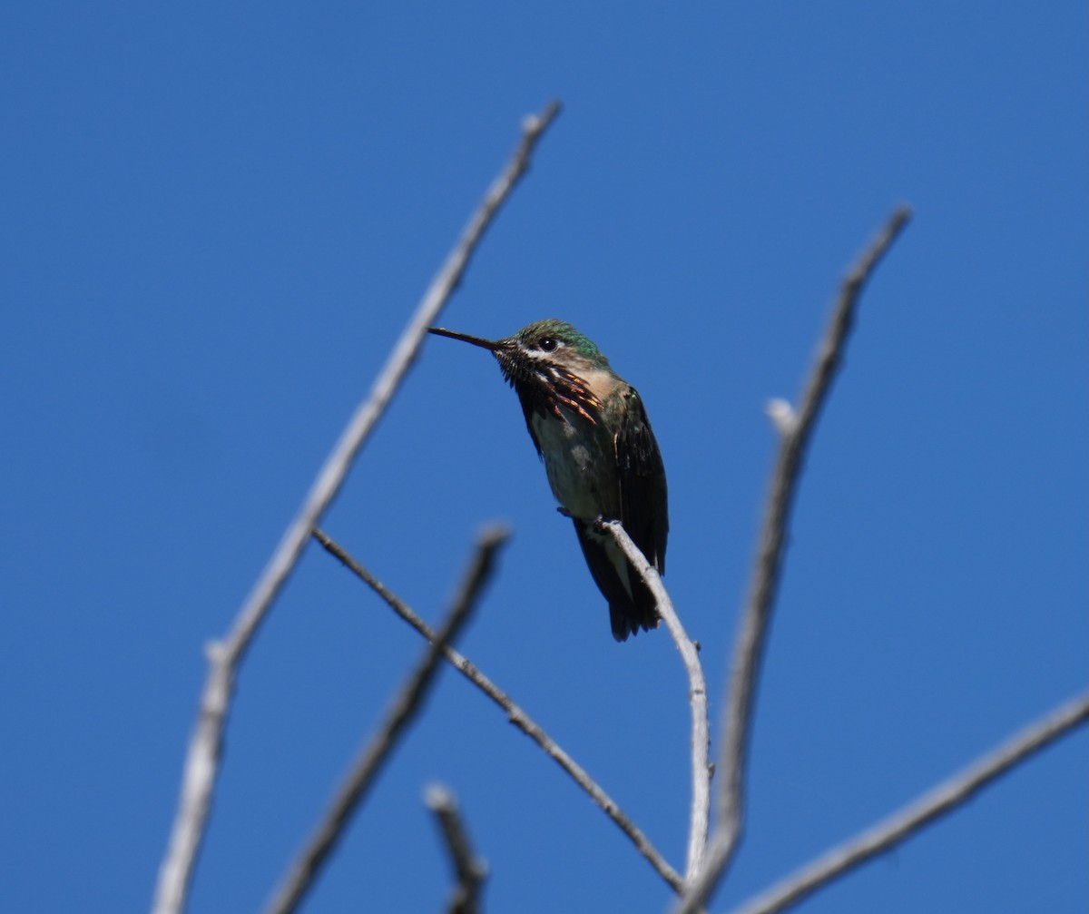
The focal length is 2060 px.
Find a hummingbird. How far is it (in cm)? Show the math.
Location: (592, 456)
Edge pixels: (534, 322), (657, 624)
Span in the image = sqrt((657 - 534)^2 + (624 - 322)^2) = 326 px
Physical span: about 6.4 cm
Distance = focal length * physical span / span in the image = 2060 * 6.4 / 326 = 40.4 cm
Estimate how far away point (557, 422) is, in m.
0.406
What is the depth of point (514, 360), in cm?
42.2
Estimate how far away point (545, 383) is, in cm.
41.3
